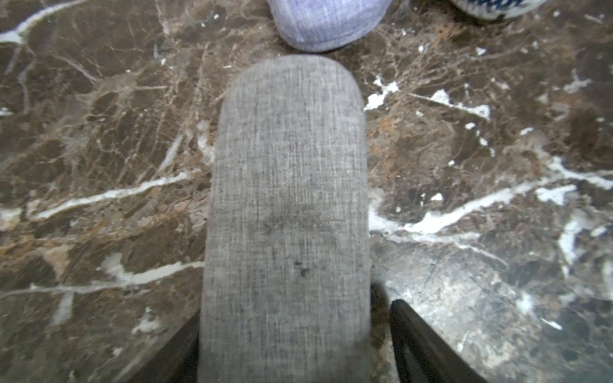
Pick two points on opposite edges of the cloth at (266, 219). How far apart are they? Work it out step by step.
Actual size: about 5.5 cm
Edge pixels: (208, 219), (367, 219)
Size in the image = 367 - 208 = 159 px
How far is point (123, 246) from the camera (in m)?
0.11
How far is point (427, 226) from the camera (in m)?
0.11
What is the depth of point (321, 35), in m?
0.10
